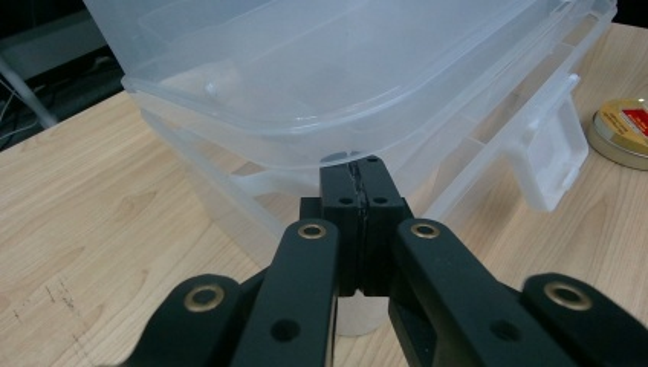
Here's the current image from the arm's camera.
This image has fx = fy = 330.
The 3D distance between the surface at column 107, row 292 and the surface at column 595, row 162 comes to 15.6 in.
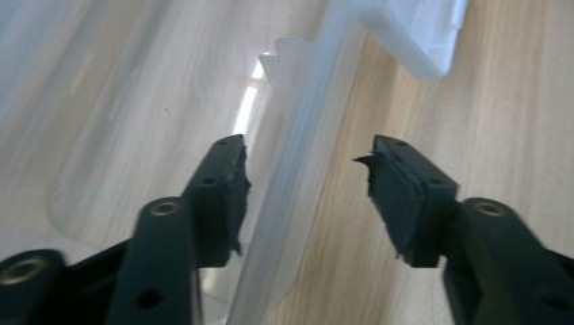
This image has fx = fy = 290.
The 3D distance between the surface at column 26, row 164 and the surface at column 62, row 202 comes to 1.9 in.
